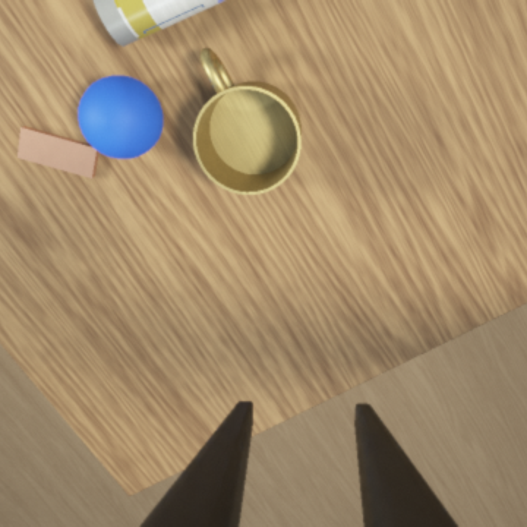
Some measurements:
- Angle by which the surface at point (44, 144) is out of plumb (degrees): 89 deg
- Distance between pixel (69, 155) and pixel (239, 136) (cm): 15.1 cm
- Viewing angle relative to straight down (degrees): 21 deg
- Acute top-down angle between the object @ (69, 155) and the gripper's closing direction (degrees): 15 deg
